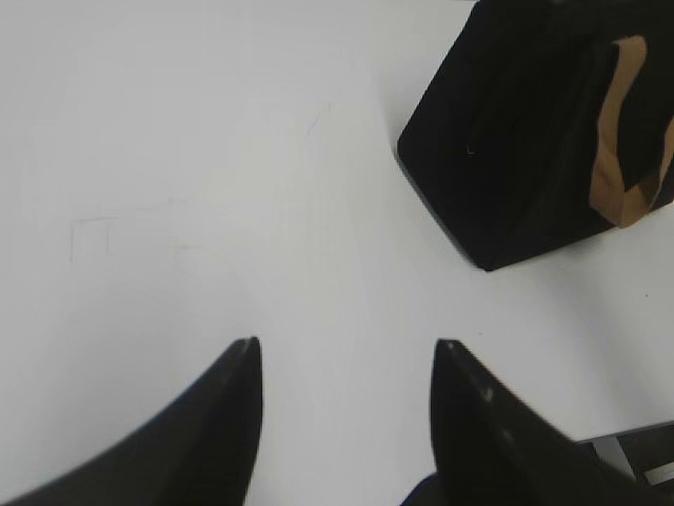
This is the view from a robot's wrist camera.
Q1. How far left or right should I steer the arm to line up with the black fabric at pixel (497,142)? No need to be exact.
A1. right by 11 cm

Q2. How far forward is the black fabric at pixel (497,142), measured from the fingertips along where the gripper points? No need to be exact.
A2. 26 cm

